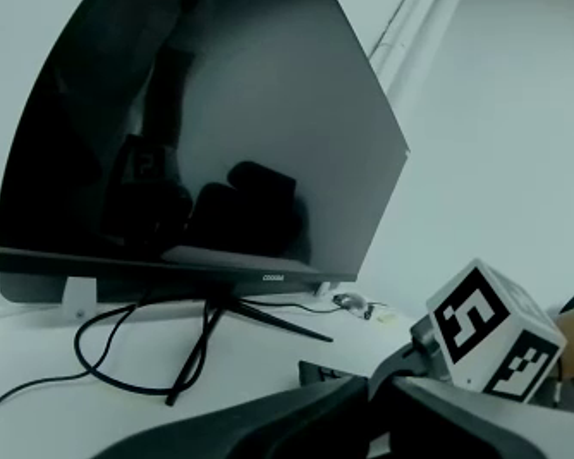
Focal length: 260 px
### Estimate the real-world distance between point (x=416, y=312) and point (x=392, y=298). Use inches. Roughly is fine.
about 4 inches

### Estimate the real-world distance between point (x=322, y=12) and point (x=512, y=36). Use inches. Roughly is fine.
about 53 inches

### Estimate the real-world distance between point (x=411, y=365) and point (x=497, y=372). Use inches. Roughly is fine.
about 4 inches

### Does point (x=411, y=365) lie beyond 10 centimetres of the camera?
yes

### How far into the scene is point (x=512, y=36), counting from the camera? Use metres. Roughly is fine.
about 0.79 metres

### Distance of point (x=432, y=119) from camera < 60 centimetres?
no

